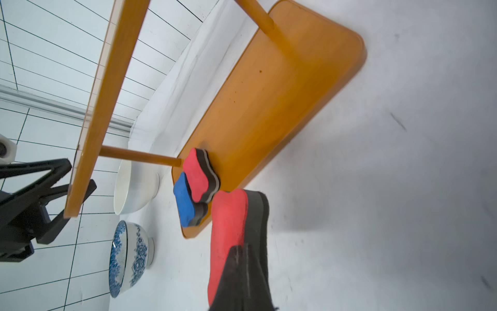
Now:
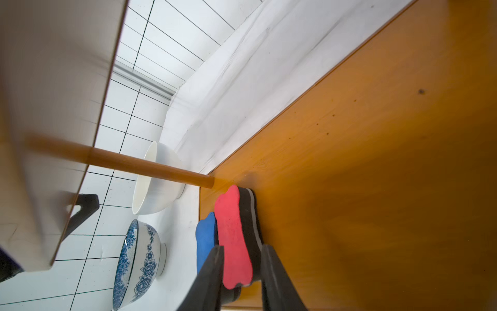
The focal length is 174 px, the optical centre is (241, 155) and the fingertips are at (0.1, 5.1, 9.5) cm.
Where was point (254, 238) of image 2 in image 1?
[208, 170]
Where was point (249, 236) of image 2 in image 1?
[205, 169]
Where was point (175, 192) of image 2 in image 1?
[153, 189]
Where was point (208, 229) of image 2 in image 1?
[181, 183]
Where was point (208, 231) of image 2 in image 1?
[181, 184]
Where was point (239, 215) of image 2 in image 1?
[197, 162]
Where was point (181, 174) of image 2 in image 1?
[156, 157]
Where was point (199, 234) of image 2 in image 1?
[176, 190]
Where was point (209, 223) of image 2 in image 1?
[181, 179]
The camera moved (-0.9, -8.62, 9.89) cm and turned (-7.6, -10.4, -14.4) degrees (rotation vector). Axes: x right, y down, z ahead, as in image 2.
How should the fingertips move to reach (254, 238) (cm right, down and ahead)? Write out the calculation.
Same point in image 1: (208, 170)
Lens distortion: small
Corrected for the turn = (208, 170) rotated by (7.6, 10.4, 14.4) degrees = (240, 142)
Disparity in y = 142 − 238 = -96 px
Pixels from centre = 142 − 155 = -13 px
Depth = (focal length × move down − pixels from centre × move ahead) / disparity = (174 × (-8.62) − (-13) × 9.89) / (-96) = (-1499.88 − (-128.57)) / (-96) = -1371.31 / (-96) = 14.3 cm
Right of the camera ≈ 1.1 cm
Down from the camera ≈ 6.3 cm
Offset = (right, down, depth) − fingertips = (1.1, 6.3, 14.3) − (0.1, 5.1, 9.5) = (1.0, 1.2, 4.8) cm
Is that point where the fingertips would close? no
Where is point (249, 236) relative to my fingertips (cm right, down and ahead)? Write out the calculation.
Same point in image 1: (205, 169)
Lens distortion: small
Corrected for the turn = (205, 169) rotated by (7.6, 10.4, 14.4) degrees = (237, 141)
Disparity in y = 141 − 236 = -95 px
Pixels from centre = 141 − 155 = -14 px
Depth = (focal length × move down − pixels from centre × move ahead) / disparity = (174 × (-8.62) − (-14) × 9.89) / (-95) = (-1499.88 − (-138.46)) / (-95) = -1361.42 / (-95) = 14.3 cm
Right of the camera ≈ 0.7 cm
Down from the camera ≈ 6.2 cm
Offset = (right, down, depth) − fingertips = (0.7, 6.2, 14.3) − (0.1, 5.1, 9.5) = (0.6, 1.1, 4.8) cm
Is that point where the fingertips would close? no
